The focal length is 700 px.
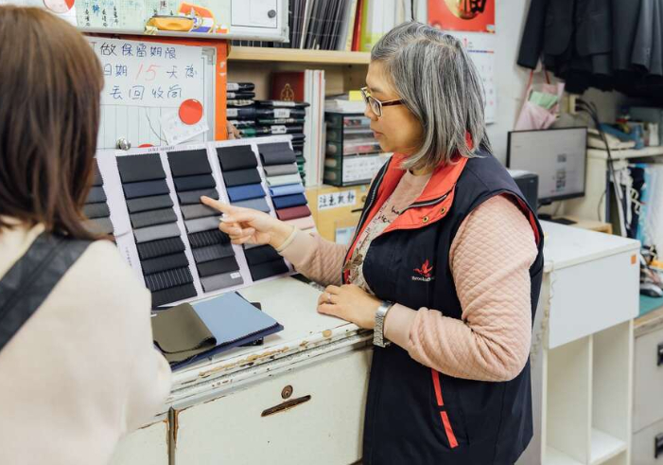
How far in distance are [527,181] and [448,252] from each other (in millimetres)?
1126

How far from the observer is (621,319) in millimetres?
2008

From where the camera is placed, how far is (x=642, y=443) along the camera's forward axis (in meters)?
2.27

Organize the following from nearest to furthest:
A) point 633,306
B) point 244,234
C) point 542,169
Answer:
point 244,234 < point 633,306 < point 542,169

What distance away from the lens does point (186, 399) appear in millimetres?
1107

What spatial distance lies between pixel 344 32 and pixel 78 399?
64.1 inches

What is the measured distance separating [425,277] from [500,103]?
180 centimetres

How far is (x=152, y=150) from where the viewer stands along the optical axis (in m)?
1.48

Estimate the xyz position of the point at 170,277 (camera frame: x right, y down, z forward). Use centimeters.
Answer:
(-32, 9, 140)

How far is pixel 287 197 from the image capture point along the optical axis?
5.39 ft

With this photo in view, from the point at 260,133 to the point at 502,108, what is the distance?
4.45 ft

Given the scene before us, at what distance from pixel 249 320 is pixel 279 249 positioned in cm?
34

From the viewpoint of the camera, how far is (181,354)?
1.11 m

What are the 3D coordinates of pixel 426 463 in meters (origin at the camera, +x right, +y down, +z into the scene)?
(0.18, 0.43, 1.31)

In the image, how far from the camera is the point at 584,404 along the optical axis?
2053 mm

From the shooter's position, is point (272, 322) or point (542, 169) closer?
point (272, 322)

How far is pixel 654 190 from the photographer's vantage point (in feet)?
10.3

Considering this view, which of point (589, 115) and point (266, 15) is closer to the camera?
point (266, 15)

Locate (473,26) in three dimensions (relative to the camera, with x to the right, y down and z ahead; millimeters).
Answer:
(544, -790, 2703)

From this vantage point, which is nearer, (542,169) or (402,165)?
(402,165)

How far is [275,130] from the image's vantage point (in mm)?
1957

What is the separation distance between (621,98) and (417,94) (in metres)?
2.50

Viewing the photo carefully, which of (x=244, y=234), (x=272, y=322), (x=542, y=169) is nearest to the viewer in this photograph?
(x=272, y=322)
